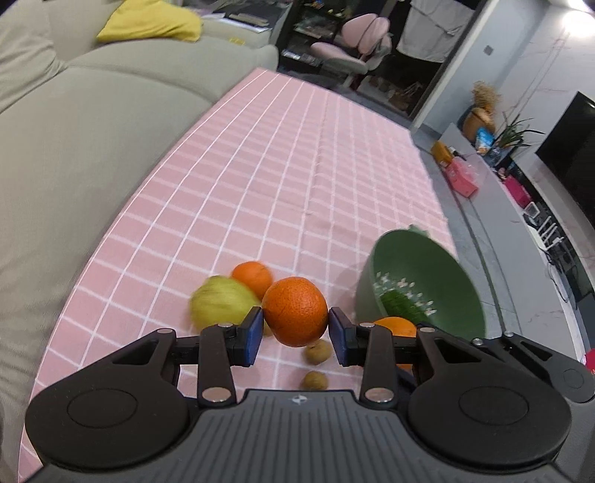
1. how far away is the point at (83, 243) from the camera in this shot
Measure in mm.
The range from the camera to the point at (83, 243) is 266 mm.
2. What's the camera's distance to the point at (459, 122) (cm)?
The point at (459, 122) appears at a camera distance of 220.2 cm.
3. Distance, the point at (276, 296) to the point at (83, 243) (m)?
From the point at (276, 296) to the point at (83, 243) it is 0.280 m.
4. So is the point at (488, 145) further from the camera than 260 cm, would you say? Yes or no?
no
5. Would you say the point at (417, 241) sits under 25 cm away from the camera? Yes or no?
no
